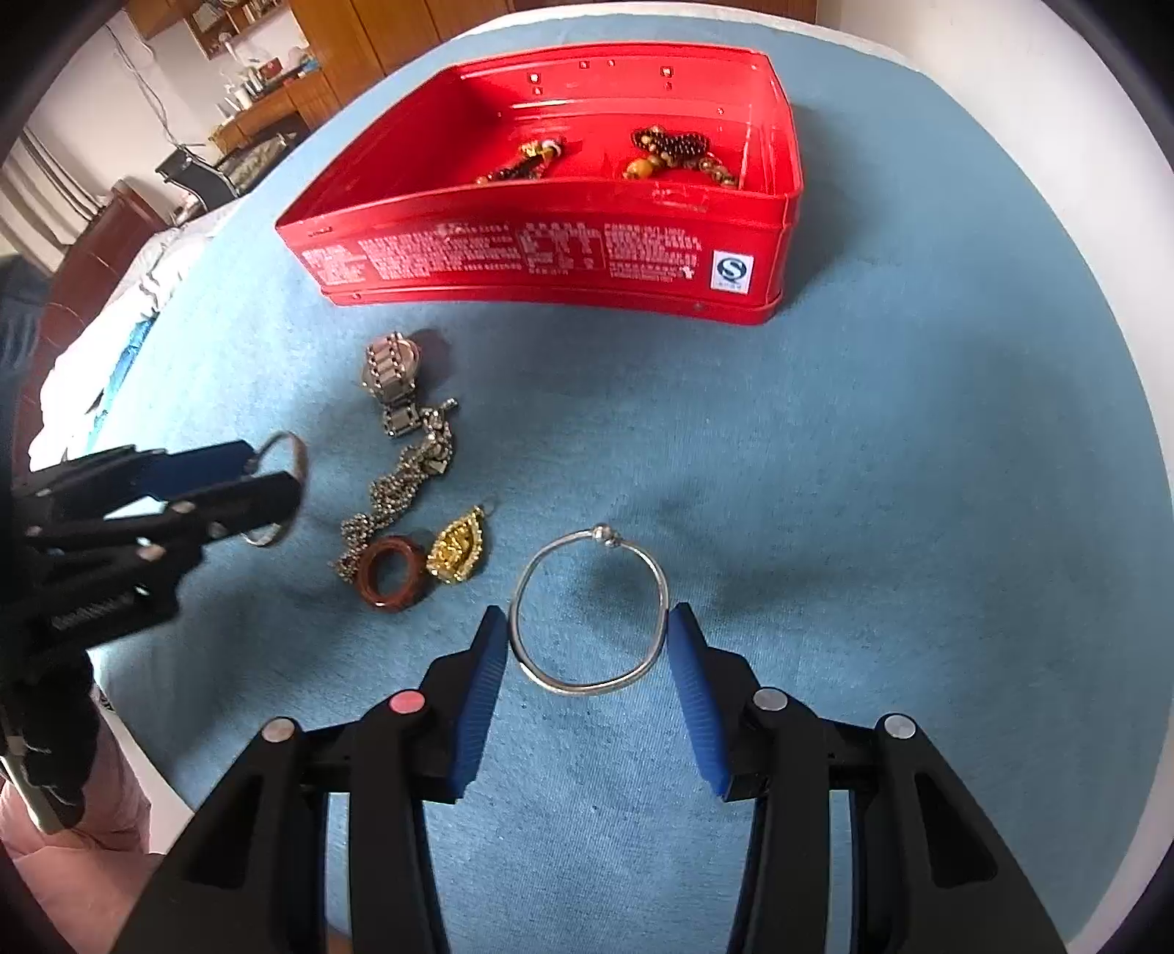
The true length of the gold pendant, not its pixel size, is 3.0 cm.
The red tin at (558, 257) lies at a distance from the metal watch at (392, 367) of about 8.3 cm.
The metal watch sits 17.5 cm from the camera.
